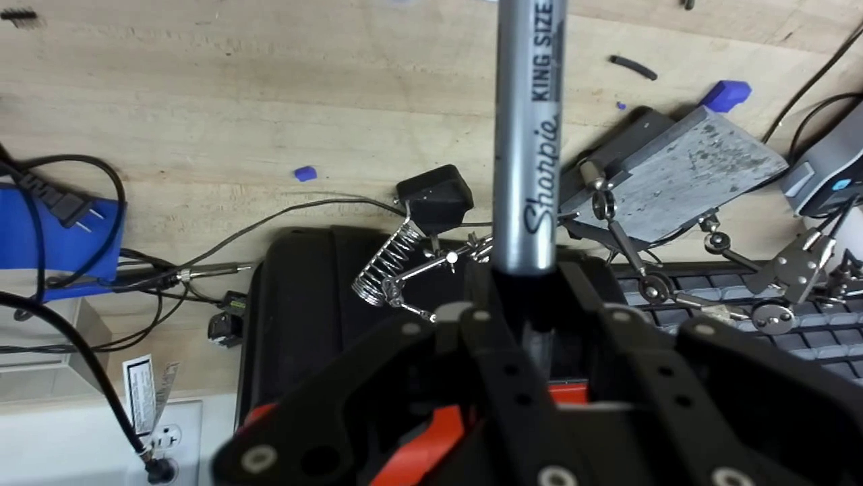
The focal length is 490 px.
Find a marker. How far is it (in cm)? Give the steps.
Position in the image: (529, 135)
Opposite edges: (495, 136), (560, 139)
Size in the image = sqrt((560 - 495)**2 + (139 - 136)**2) = 65 px
True size ~ 2.0 cm
Distance from the camera = focal length * true size / size in the image = 490 * 2.0 / 65 = 15.1 cm
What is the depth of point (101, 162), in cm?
34.3
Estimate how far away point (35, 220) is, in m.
0.36
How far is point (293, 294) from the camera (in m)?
0.41
